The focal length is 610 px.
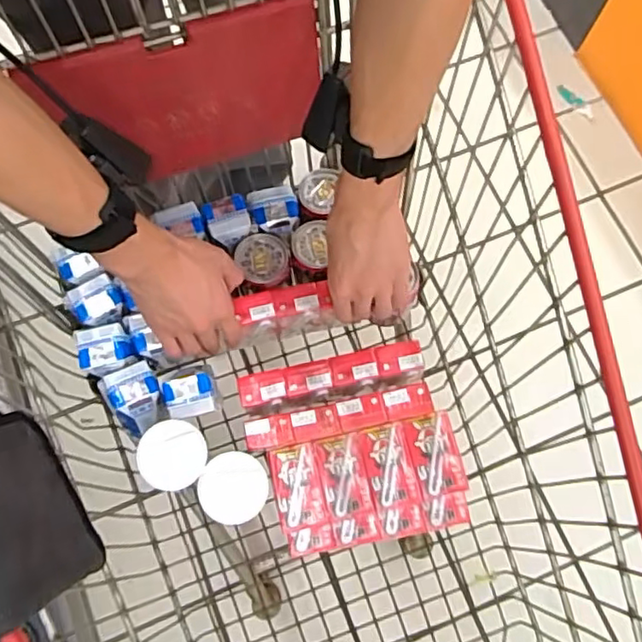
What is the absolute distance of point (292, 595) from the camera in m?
0.68

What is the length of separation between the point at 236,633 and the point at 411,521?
0.740 ft

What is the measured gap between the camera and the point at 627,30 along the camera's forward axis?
51.60 inches

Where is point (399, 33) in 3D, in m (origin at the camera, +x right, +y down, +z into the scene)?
(0.048, -0.173, 0.368)

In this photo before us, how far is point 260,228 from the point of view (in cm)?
67.9

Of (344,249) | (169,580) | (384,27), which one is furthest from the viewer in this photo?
(169,580)

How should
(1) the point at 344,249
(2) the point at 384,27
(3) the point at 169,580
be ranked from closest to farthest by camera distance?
(2) the point at 384,27, (1) the point at 344,249, (3) the point at 169,580

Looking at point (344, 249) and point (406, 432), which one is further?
point (406, 432)

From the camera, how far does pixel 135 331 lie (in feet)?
2.07

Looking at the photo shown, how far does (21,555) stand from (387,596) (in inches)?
16.95

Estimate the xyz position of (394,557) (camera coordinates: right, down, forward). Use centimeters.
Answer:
(8.3, 26.5, 68.4)

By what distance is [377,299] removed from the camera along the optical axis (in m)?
0.61

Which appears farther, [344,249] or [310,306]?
[310,306]

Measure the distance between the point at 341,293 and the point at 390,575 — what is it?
0.33 metres

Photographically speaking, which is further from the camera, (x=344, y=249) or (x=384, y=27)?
(x=344, y=249)

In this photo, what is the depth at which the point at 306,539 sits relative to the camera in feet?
2.14

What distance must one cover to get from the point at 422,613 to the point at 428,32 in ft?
1.90

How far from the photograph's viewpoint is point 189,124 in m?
0.59

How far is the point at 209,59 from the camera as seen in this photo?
0.53 metres

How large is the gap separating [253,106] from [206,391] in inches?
11.33

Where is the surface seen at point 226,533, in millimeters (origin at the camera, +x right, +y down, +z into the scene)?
(-107, 241, 693)

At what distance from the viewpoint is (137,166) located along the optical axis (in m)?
0.50

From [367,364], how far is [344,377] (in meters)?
0.03
